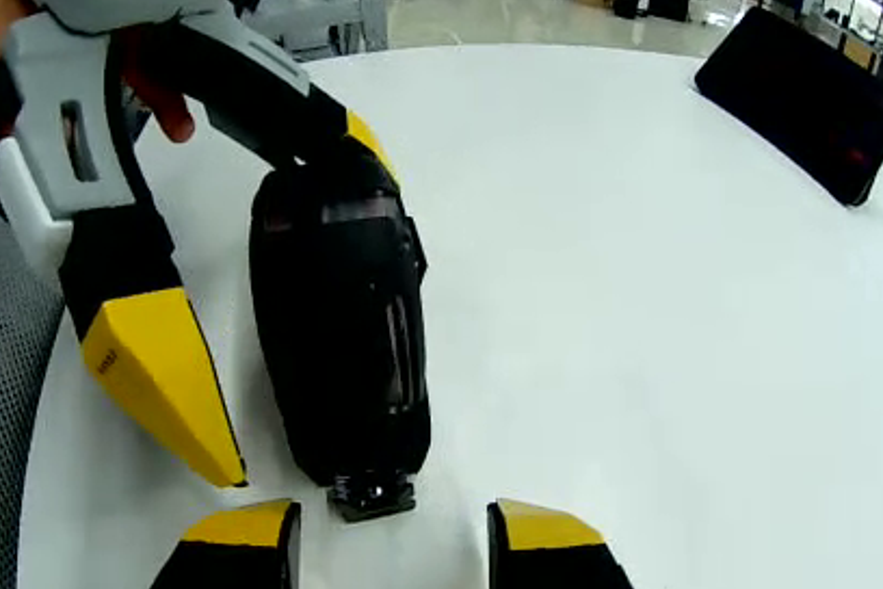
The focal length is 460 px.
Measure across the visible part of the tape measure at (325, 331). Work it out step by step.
Real size ≈ 4.5 cm
Endpoints: (259, 333), (422, 329)
Size in pixels = √((422 − 259)² + (333 − 329)²) = 163 px
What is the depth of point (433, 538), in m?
0.134
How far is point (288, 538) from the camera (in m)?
0.093
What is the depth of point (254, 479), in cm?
15.1
